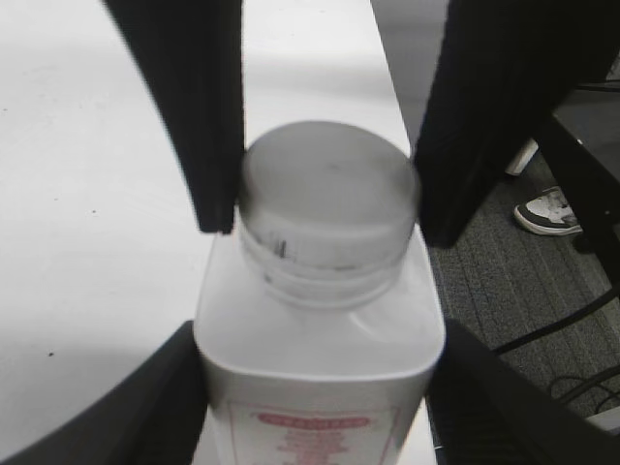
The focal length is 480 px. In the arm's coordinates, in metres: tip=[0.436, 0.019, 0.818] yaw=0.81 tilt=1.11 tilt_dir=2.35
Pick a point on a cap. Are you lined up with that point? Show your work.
Cap: at (329, 189)
Spot straight below the gripper: (320, 357)
Gap right in the picture ≈ -0.003 m
Gap up in the picture ≈ 0.013 m
Picture right, in the arm's axes = (cos(yaw), sin(yaw)) = (cos(0.81), sin(0.81)) = (0.689, 0.724)
Picture up, in the arm's axes = (-sin(yaw), cos(yaw)) = (-0.724, 0.689)
Move = gap right × picture right + gap up × picture up = -0.003 × (0.689, 0.724) + 0.013 × (-0.724, 0.689) = (-0.011, 0.007) m
New position = tip + move = (0.436, 0.019) + (-0.011, 0.007) = (0.425, 0.026) m
Distance to move = √((-0.011)² + 0.007²) = 0.013 m
Lined up (within 0.02 m)? 0.013 < 0.02, so yes
